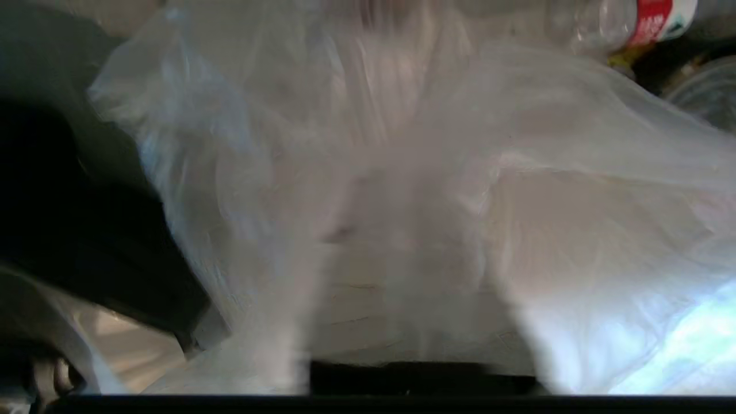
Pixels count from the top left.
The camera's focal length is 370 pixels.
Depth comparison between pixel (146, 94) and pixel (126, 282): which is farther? pixel (146, 94)
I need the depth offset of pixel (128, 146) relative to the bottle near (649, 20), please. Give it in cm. ~8.3 centimeters
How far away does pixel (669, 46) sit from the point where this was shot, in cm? ~42.0 centimeters
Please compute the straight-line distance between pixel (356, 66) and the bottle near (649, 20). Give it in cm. ~31.2 centimeters
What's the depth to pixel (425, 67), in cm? ~43.0 centimeters
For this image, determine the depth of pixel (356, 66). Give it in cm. ~42.6 centimeters
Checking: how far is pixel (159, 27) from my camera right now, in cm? ~39.4 centimeters
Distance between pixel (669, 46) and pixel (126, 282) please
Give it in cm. ~62.7 centimeters
